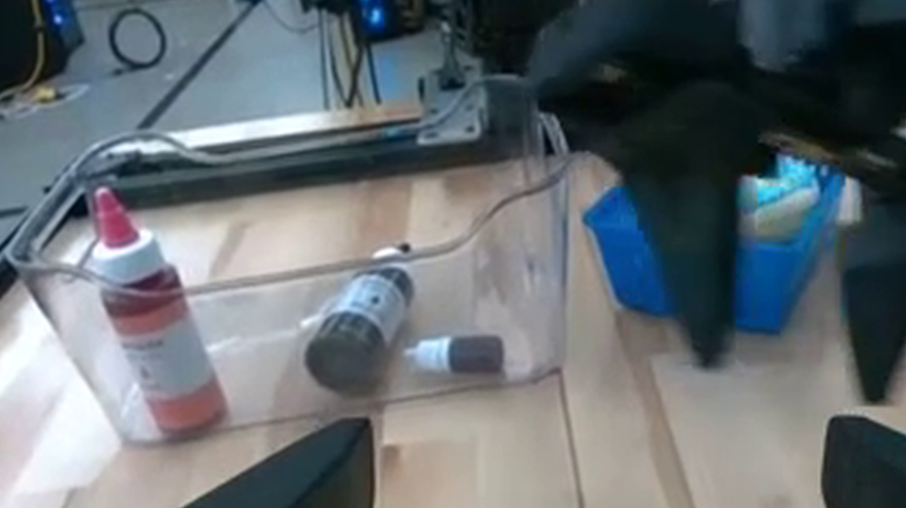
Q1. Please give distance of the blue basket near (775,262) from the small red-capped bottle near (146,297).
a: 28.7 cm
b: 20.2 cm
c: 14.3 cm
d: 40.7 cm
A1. a

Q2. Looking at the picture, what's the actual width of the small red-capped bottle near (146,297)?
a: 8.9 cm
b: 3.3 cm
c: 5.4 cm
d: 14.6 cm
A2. b

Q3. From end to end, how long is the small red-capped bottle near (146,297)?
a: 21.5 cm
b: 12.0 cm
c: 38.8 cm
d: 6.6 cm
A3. b

